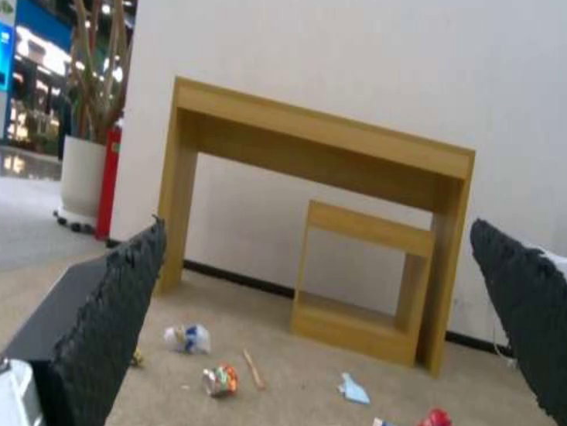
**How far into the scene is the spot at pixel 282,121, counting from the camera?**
5.3 feet

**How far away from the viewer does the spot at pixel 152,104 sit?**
7.4 feet

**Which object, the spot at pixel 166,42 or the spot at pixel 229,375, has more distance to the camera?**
the spot at pixel 166,42

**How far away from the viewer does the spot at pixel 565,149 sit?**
6.9 feet

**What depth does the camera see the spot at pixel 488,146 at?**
7.0 feet

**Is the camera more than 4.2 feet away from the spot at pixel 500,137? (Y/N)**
Y

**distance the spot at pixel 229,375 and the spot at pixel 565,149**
7.0 feet

